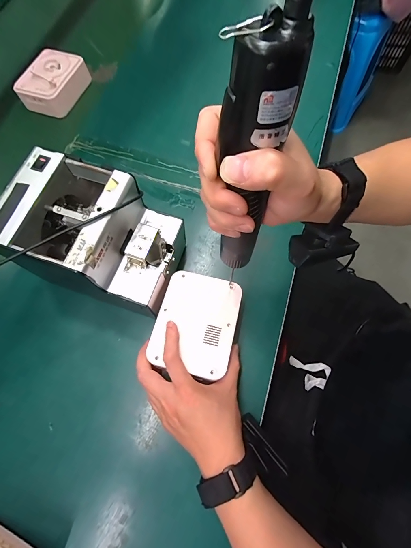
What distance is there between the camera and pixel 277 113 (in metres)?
0.146

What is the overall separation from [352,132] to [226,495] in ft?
5.486

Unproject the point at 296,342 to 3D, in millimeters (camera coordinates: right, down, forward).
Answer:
(198, 149, 593)

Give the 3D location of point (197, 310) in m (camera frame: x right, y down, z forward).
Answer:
(-0.010, 0.047, 0.351)

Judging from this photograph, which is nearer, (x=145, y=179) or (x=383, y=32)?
(x=145, y=179)

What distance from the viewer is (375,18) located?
3.444 ft

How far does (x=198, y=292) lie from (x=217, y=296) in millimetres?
26

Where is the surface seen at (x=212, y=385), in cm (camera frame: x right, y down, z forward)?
(0.8, 12.9, 31.7)

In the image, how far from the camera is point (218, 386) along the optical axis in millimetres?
319

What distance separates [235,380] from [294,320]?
1.041 ft

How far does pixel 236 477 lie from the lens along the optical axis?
0.272 m

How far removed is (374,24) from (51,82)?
1.248 metres

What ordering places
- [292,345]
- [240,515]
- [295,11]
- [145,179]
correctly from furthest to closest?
[292,345] > [145,179] > [240,515] > [295,11]

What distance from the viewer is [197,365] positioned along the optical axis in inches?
12.61

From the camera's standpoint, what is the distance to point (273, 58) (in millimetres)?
125

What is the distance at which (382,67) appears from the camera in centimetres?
155.0

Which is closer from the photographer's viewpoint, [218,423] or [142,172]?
[218,423]

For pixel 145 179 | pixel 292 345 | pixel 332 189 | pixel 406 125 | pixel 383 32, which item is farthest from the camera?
pixel 406 125

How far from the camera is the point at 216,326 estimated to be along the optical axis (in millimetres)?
341

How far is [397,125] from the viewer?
4.932 ft

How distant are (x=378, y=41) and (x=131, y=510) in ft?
5.458

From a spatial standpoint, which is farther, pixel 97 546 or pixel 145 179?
pixel 145 179

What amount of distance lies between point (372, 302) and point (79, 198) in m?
0.562
